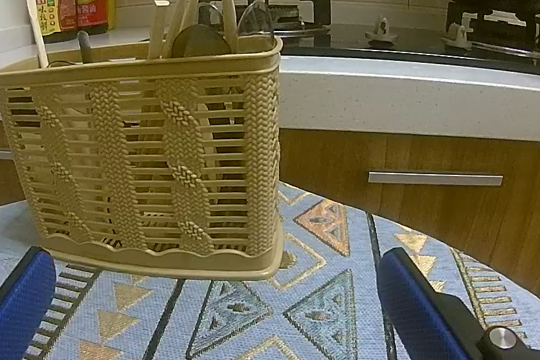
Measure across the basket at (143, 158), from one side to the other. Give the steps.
Physical size ≈ 16.2 cm
Opposite edges: (136, 43), (138, 273)
Apparent size = √((138 − 136)² + (273 − 43)²) = 230 px
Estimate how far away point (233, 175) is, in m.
0.23
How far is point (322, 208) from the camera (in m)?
0.32
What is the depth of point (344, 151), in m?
0.35
